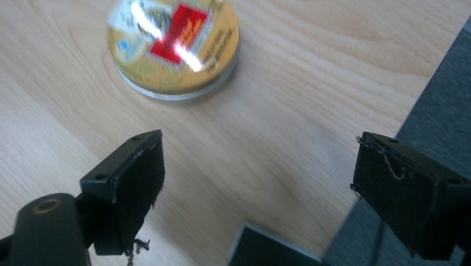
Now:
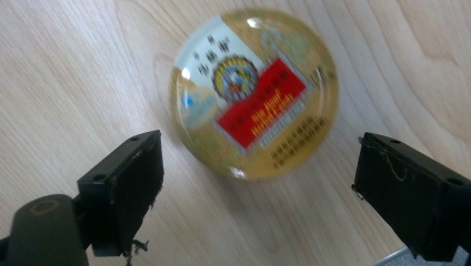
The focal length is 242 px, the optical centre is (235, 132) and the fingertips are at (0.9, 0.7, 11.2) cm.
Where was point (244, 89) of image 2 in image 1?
[163, 25]
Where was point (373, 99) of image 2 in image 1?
[278, 33]
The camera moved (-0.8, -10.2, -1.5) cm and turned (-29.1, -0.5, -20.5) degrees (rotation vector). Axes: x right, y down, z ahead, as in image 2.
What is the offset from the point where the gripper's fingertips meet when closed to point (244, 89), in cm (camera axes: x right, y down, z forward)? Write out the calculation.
Same point in image 1: (163, 25)
Lens distortion: small
With the camera's turn undone = (163, 25) rotated by (29.1, 0.5, 20.5) degrees = (222, -221)
Parallax in y = -221 − 89 = -310 px
Pixels from centre = -221 − 132 = -353 px
Depth = (focal length × move down − pixels from centre × move ahead) / parallax = (242 × (-10.2) − (-353) × (-1.5)) / (-310) = (-2468.4 − 529.5) / (-310) = -2997.9 / (-310) = 9.7 cm
Right of the camera = (x − centre x) × depth / focal length = (244 − 235) × 9.7 / 242 = 0.4 cm
Down from the camera = (y − centre y) × depth / focal length = (89 − 132) × 9.7 / 242 = -1.7 cm
From the fingertips = (right, down, depth) − fingertips = (0.4, -1.7, 9.7) − (0.9, 0.7, 11.2) = (-0.5, -2.4, -1.5) cm
Is that point where the fingertips would close? no
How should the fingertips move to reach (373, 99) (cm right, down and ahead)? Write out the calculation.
Same point in image 1: (278, 33)
Lens distortion: small
With the camera's turn undone = (278, 33) rotated by (29.1, 0.5, 20.5) degrees = (374, -128)
Parallax in y = -128 − 99 = -227 px
Pixels from centre = -128 − 132 = -260 px
Depth = (focal length × move down − pixels from centre × move ahead) / parallax = (242 × (-10.2) − (-260) × (-1.5)) / (-227) = (-2468.4 − 390) / (-227) = -2858.4 / (-227) = 12.6 cm
Right of the camera = (x − centre x) × depth / focal length = (373 − 235) × 12.6 / 242 = 7.2 cm
Down from the camera = (y − centre y) × depth / focal length = (99 − 132) × 12.6 / 242 = -1.7 cm
From the fingertips = (right, down, depth) − fingertips = (7.2, -1.7, 12.6) − (0.9, 0.7, 11.2) = (6.3, -2.4, 1.4) cm
Is that point where the fingertips would close? no
